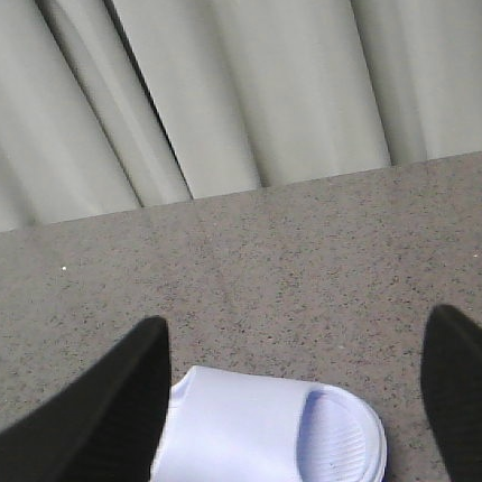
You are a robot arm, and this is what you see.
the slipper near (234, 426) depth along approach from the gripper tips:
15.7 cm
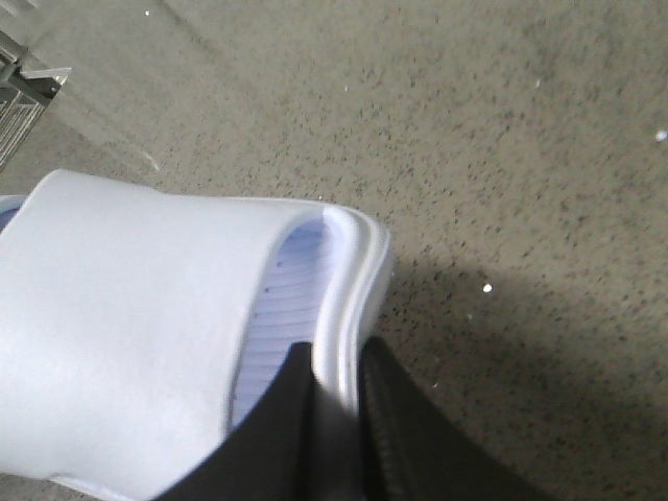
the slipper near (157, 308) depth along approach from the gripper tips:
2.2 cm
